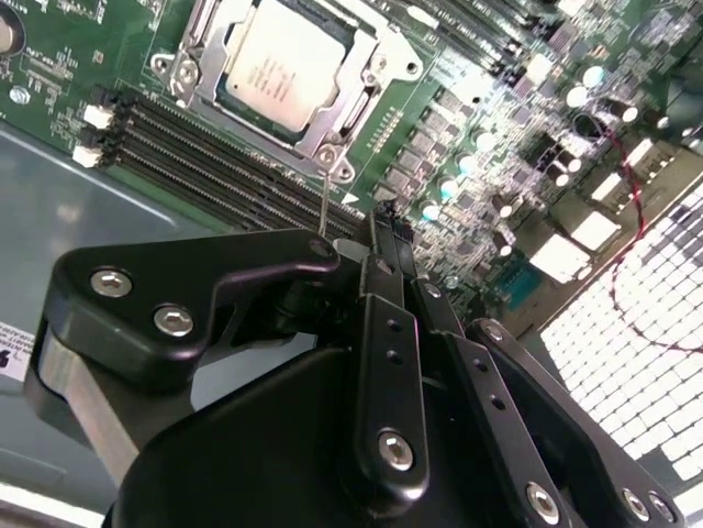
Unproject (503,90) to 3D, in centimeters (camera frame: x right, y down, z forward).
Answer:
(6.8, -7.5, 19.0)

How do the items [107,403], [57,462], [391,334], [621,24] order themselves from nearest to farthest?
1. [107,403]
2. [391,334]
3. [57,462]
4. [621,24]

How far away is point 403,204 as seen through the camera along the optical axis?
218 millimetres

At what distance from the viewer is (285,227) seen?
226mm

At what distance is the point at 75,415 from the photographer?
71 millimetres

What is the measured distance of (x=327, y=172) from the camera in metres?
0.209

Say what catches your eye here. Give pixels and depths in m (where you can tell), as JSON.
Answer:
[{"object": "cpu cover", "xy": [312, 138], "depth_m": 0.196}, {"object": "thin wire locking lever", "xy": [325, 201]}]

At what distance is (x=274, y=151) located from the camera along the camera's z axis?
0.206m

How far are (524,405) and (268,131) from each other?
0.156m

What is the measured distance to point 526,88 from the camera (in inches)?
6.81

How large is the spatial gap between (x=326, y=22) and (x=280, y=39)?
2.0 cm

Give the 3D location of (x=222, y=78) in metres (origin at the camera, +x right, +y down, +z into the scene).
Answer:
(-0.055, -0.079, 0.186)

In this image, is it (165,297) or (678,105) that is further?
(678,105)

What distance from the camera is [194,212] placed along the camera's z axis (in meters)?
0.223

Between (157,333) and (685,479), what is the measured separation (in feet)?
0.501

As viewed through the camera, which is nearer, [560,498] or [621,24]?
[560,498]

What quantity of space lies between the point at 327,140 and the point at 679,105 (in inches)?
6.12

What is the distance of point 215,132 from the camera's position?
20.2 cm
